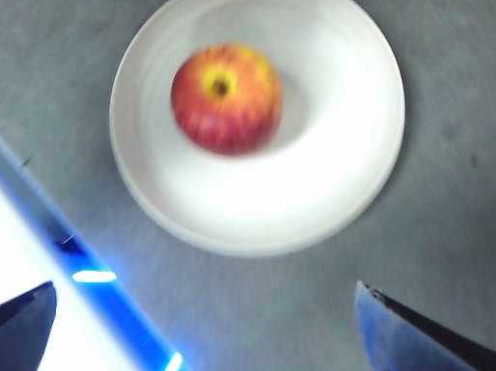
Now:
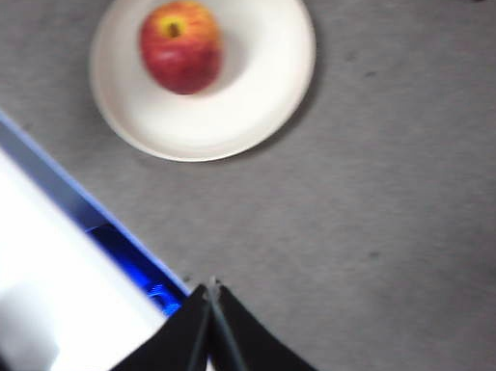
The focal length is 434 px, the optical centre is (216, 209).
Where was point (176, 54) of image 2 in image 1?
[220, 122]
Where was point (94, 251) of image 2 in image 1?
[94, 333]
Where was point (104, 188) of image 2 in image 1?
[114, 256]
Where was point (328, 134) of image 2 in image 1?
[403, 231]
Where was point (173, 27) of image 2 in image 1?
[220, 83]
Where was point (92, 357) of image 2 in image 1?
out of view
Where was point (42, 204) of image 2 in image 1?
[39, 265]
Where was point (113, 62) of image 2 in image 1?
[139, 98]
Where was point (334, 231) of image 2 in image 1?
hidden
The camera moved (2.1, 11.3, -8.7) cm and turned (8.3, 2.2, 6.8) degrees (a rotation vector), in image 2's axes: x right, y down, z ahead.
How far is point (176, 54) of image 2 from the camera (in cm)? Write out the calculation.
In image 1: (220, 122)
Lens distortion: small
Without the rotation = (220, 122) rotated by (-8.3, -2.2, -6.8) degrees = (197, 187)
Shift in y = 187 - 54 = 133 px
Pixels from centre = 187 - 209 = -22 px
Depth = (focal length · move down - pixels from centre · move ahead) / shift = (434 · 11.3 - (-22) · (-8.7)) / 133 = (4904.2 - 191.4) / 133 = 4712.8 / 133 = 35.4 cm
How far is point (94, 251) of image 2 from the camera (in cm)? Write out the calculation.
In image 1: (94, 333)
Lens distortion: small
Without the rotation = (94, 333) rotated by (-8.3, -2.2, -6.8) degrees = (89, 422)
Shift in y = 422 - 251 = 171 px
Pixels from centre = 422 - 209 = 213 px
Depth = (focal length · move down - pixels from centre · move ahead) / shift = (434 · 11.3 - 213 · (-8.7)) / 171 = (4904.2 - (-1853.1)) / 171 = 6757.3 / 171 = 39.5 cm
